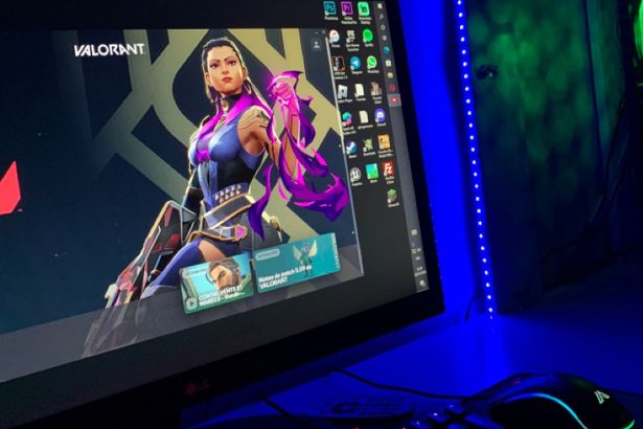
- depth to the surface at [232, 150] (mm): 1034
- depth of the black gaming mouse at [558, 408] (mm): 980
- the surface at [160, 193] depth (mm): 989
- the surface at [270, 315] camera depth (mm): 1027
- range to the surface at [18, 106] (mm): 926
